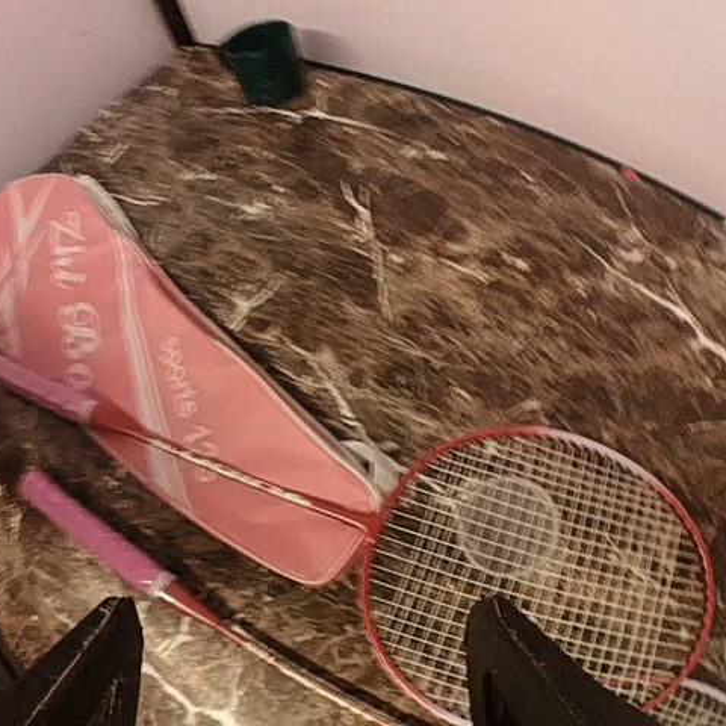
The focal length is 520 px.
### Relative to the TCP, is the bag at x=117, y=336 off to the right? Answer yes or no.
No.

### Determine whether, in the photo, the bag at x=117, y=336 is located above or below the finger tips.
Above.

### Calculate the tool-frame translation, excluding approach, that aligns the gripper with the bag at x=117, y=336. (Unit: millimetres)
173 millimeters left, 88 millimeters down.

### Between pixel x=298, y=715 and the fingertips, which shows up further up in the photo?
The fingertips.

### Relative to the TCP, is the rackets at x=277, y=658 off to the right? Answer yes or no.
No.

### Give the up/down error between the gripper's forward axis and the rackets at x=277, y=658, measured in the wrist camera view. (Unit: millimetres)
227 millimeters down.

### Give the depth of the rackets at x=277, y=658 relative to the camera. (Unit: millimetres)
312 millimeters.

